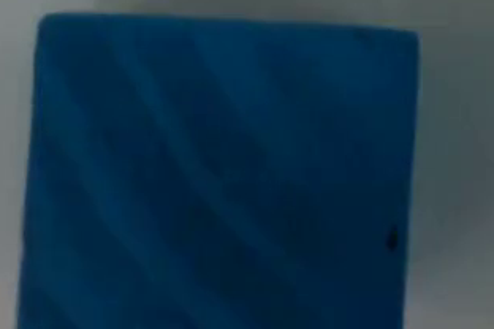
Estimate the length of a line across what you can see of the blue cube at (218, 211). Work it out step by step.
True span ≈ 4.8 cm
Edge pixels: (24, 202), (409, 220)
Apparent span = √((409 - 24)² + (220 - 202)²) = 385 px
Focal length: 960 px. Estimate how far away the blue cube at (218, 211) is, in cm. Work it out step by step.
Depth = focal length × true span / apparent span = 960 × 4.8 / 385 = 12.0 cm
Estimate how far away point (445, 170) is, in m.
0.174
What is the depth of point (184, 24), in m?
0.124
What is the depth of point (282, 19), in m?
0.175
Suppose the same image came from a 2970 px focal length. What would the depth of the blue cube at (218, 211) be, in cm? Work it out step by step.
Depth = focal length × true span / apparent span = 2970 × 4.8 / 385 = 37.0 cm
